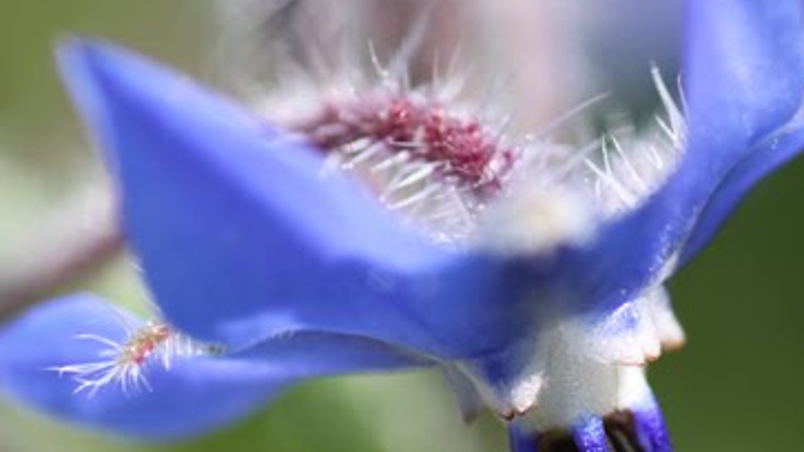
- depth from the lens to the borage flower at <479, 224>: 8 centimetres
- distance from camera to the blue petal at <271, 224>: 7 centimetres
